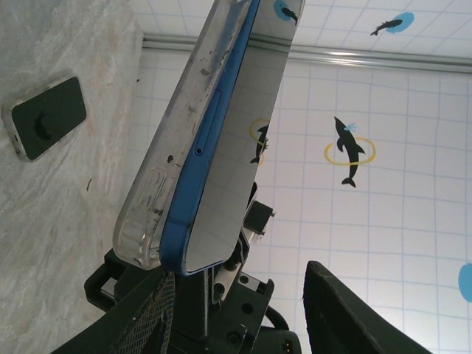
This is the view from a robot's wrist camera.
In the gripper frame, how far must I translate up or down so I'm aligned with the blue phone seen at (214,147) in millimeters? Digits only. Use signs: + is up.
+43
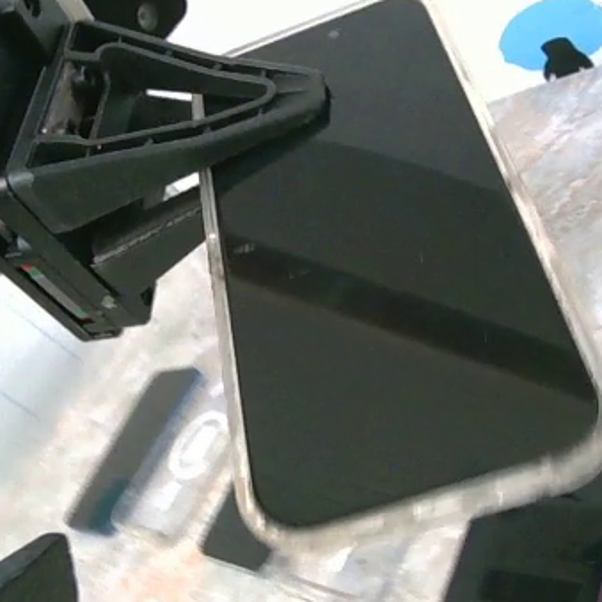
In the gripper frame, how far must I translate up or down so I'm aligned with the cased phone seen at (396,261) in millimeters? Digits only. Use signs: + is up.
+16
